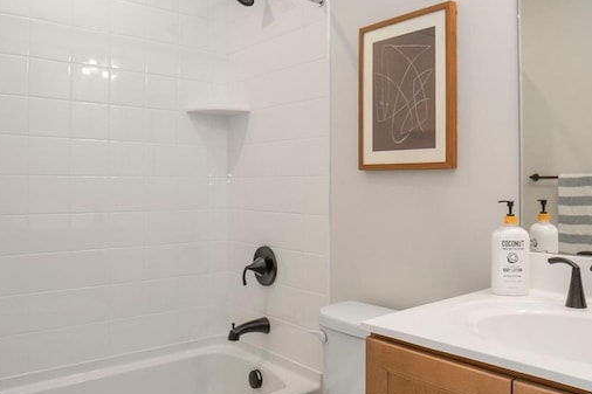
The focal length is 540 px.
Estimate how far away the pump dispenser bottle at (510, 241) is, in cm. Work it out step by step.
Edge pixels: (510, 199), (510, 296)
Physical size ≈ 24.6 cm
Apparent size = 296 - 199 = 97 px
Distance from the camera = focal length · physical size / apparent size = 540 · 24.6 / 97 = 136.9 cm
